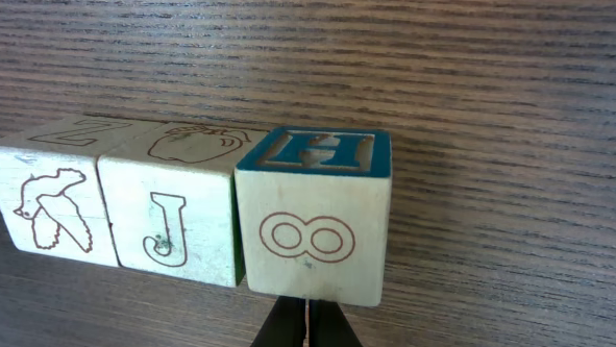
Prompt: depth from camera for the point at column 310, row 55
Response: 0.082 m.

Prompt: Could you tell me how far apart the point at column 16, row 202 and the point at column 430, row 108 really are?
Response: 0.101 m.

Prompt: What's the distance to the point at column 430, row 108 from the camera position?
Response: 0.081 m.

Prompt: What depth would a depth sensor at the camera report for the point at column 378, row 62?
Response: 0.079 m.

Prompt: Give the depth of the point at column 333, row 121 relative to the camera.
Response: 0.087 m.

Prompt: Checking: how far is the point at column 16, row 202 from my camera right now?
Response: 0.079 m.

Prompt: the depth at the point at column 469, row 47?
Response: 0.074 m.

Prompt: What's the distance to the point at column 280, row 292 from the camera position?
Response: 0.075 m.

